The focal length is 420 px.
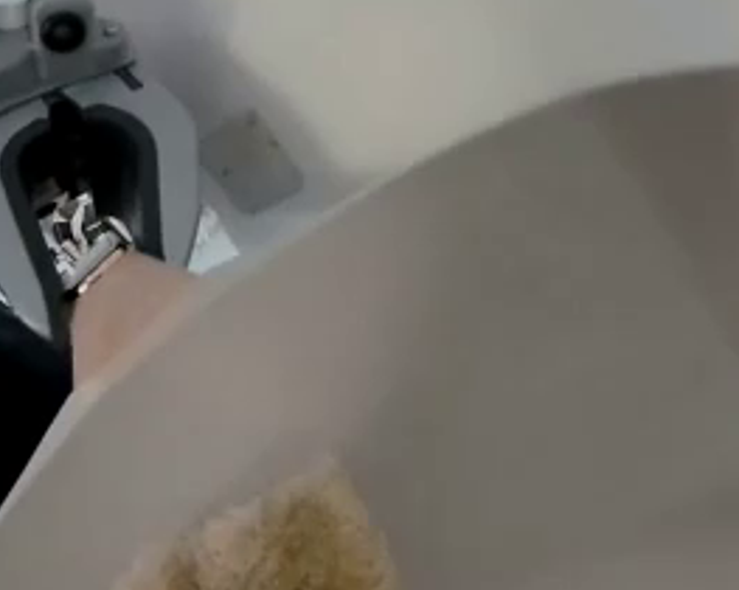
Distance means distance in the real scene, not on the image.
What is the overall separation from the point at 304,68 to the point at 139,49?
0.337 feet

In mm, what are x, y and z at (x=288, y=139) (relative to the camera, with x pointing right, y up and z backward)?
(-44, 91, -249)

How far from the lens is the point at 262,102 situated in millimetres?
239

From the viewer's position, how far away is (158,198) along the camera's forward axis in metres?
0.162

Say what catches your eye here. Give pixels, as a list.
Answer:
- pan (726, 420)
- yellow-brown scrubbing sponge (271, 577)

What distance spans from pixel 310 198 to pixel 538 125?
13.2 cm

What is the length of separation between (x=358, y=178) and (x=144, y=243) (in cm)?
13.3

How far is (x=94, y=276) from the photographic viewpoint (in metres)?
0.148

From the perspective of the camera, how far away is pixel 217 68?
231mm

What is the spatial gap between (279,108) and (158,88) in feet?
0.232

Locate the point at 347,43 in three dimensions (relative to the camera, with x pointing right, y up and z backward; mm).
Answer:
(-7, 125, -211)

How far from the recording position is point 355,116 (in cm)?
23.3

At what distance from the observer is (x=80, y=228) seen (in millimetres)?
162

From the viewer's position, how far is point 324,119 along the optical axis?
0.238 m

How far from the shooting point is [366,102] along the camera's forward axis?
22.7 cm
